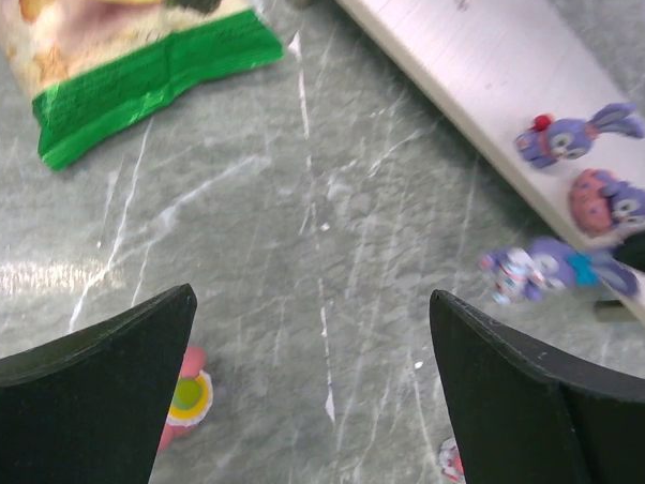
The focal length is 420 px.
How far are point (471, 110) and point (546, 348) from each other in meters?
0.300

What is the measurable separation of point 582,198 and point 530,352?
337 millimetres

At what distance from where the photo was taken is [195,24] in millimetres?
268

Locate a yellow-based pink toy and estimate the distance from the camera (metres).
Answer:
(190, 392), 0.229 metres

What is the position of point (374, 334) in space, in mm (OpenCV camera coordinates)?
(43, 76, 345)

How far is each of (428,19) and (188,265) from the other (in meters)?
0.277

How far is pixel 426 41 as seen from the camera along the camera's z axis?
1.123 ft

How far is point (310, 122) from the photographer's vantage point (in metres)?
0.358

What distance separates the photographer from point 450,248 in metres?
0.395

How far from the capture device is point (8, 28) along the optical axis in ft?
0.757

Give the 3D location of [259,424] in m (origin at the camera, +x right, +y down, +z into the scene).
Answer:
(-0.044, 0.129, 0.295)

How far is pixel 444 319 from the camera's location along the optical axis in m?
0.129

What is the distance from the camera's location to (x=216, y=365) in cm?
29.0

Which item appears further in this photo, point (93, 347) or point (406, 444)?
point (406, 444)

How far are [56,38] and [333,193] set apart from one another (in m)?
0.211

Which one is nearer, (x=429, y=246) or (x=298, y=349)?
(x=298, y=349)

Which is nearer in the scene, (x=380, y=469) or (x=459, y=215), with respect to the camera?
(x=380, y=469)

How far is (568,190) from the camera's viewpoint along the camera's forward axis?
38.2 centimetres
